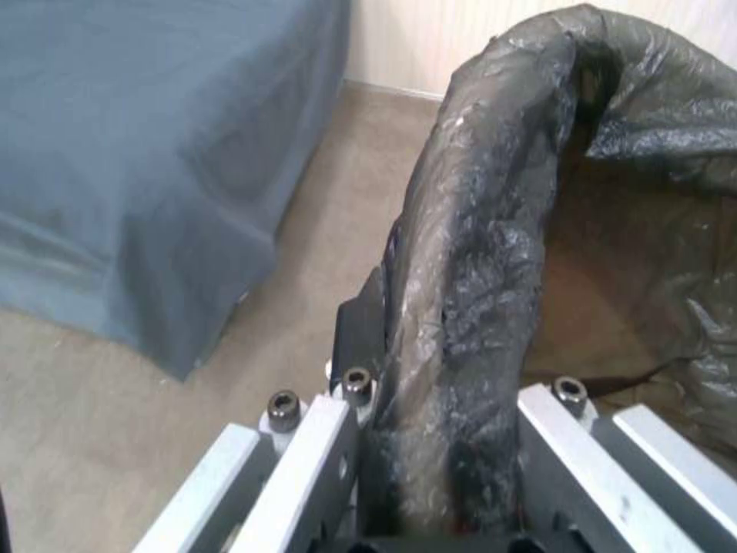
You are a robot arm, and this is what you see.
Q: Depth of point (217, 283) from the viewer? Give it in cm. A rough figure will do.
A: 45
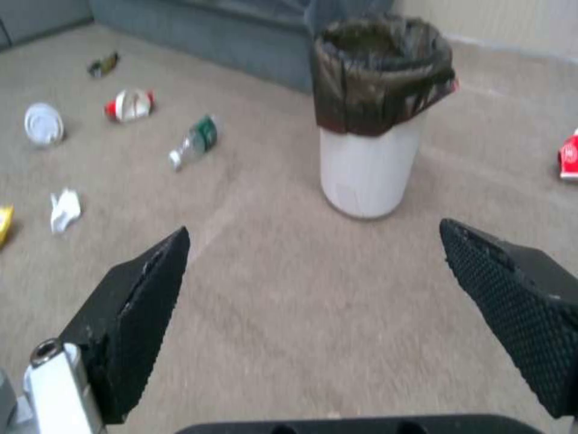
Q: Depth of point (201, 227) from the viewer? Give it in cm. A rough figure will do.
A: 61
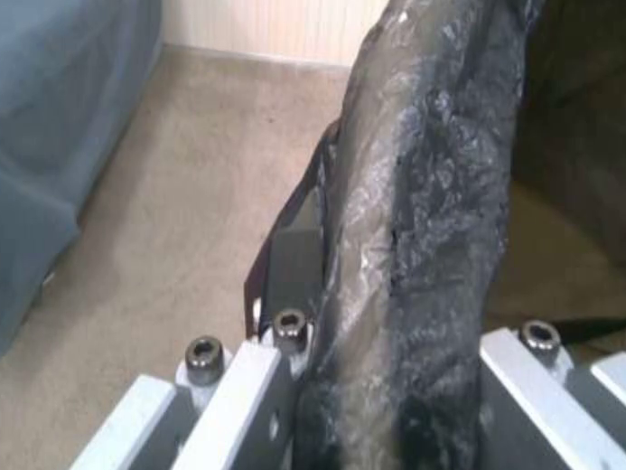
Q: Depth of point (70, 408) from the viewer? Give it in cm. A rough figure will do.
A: 61
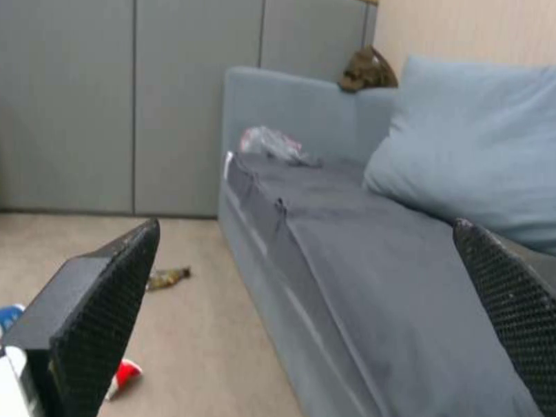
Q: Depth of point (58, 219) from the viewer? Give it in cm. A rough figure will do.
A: 140
